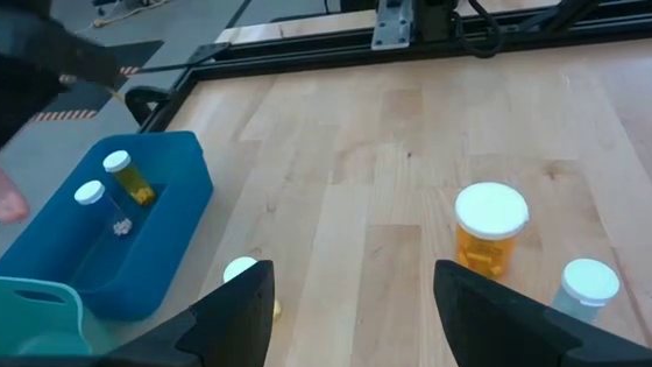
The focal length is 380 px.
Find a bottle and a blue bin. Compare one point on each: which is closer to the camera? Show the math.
Bottle: pixel (589, 289), depth ≈ 20.7 cm
Blue bin: pixel (92, 263), depth ≈ 38.1 cm
Compare the depths: 20.7 < 38.1
Closer to the camera: bottle
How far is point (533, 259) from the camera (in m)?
0.290
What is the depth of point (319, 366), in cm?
27.0
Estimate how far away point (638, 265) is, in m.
0.270
